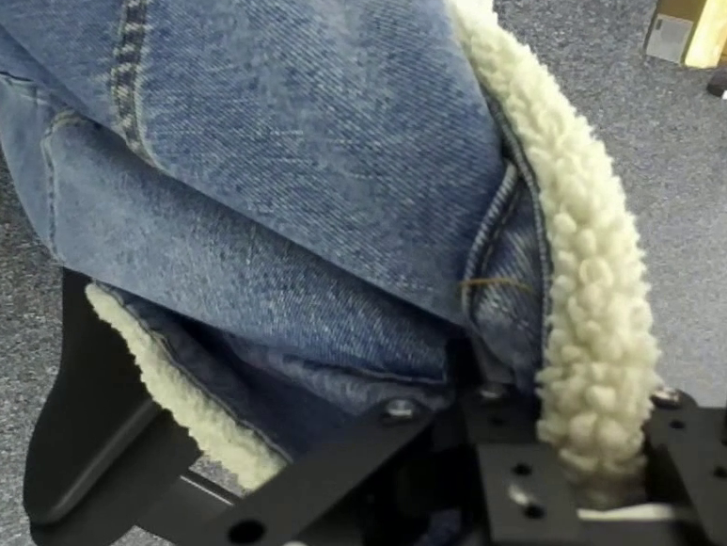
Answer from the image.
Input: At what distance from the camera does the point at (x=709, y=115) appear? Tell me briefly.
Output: About 2.15 meters.
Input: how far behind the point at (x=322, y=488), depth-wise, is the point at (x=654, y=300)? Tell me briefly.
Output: Around 2.47 meters deeper.
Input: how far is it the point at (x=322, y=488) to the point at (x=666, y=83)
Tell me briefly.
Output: Approximately 2.17 meters.
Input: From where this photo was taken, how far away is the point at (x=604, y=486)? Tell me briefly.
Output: The point at (x=604, y=486) sits about 0.11 meters away.
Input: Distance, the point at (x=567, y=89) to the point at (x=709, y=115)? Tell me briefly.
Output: Close to 0.72 meters.
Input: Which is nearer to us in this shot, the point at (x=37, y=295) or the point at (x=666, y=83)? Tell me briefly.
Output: the point at (x=37, y=295)
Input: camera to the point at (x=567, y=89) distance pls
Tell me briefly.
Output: 1.76 meters, roughly.
